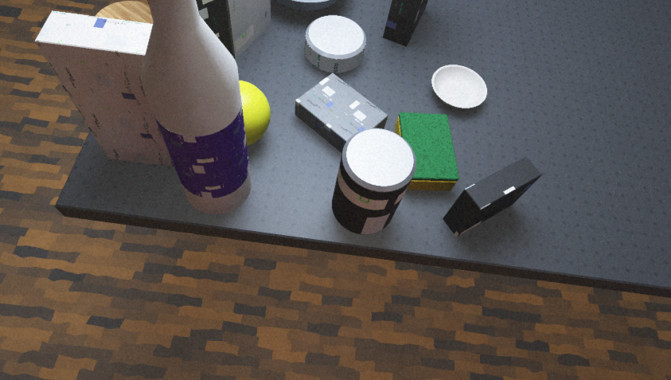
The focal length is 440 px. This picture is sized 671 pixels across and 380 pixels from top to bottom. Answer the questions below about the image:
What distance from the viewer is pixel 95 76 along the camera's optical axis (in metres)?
0.40

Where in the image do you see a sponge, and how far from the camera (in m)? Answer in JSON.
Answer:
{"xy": [430, 150], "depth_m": 0.539}

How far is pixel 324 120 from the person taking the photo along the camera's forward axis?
545mm

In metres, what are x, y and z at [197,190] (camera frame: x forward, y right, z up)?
(0.456, -0.143, -0.001)

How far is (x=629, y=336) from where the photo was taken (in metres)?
1.29

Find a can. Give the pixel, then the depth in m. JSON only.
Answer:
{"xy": [372, 180], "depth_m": 0.416}

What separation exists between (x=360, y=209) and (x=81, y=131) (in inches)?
51.27

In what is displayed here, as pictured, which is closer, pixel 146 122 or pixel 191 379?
pixel 146 122

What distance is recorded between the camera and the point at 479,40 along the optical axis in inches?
27.19

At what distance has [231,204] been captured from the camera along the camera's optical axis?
49.2 centimetres

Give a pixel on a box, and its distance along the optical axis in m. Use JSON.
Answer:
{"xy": [337, 111], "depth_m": 0.553}

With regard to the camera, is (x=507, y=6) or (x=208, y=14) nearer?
(x=208, y=14)

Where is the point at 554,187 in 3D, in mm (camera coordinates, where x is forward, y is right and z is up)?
(569, 282, 3)

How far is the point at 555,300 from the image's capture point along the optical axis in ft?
4.32

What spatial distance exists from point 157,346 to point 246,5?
3.025ft

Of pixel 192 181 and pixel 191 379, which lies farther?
pixel 191 379

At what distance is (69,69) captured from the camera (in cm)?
39.1

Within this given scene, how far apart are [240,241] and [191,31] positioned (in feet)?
3.42

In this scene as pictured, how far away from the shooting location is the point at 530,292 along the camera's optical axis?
132.0 centimetres

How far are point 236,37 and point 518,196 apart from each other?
41.2cm
